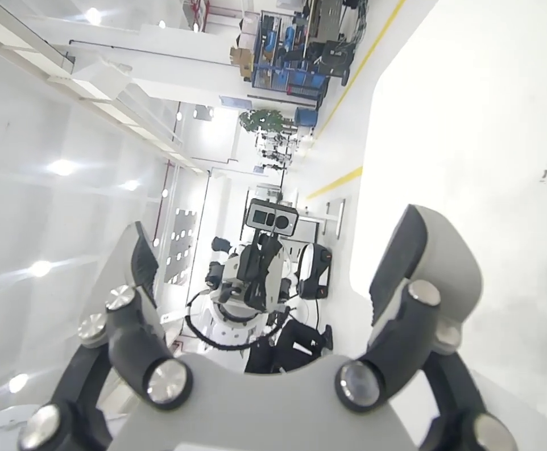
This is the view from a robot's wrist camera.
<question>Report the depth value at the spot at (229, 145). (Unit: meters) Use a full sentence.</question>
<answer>The image puts the spot at (229, 145) at a depth of 7.47 meters.</answer>
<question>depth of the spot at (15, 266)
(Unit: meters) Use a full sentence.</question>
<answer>The z-distance from the camera to the spot at (15, 266) is 4.18 meters.</answer>
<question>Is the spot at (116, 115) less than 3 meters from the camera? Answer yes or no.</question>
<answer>No.</answer>
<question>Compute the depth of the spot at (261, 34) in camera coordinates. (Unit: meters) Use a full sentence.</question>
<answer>The depth at the spot at (261, 34) is 4.11 meters.</answer>
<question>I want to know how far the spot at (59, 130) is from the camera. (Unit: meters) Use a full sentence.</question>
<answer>From the viewpoint of this photo, the spot at (59, 130) is 4.54 meters away.</answer>
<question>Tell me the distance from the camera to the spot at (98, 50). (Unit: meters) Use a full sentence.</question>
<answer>In this image, the depth of the spot at (98, 50) is roughly 4.28 meters.</answer>
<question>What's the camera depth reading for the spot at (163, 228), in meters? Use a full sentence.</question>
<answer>The spot at (163, 228) sits 7.84 meters from the camera.</answer>
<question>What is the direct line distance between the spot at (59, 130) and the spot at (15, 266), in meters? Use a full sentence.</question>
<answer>Between the spot at (59, 130) and the spot at (15, 266), the distance is 2.49 meters.</answer>
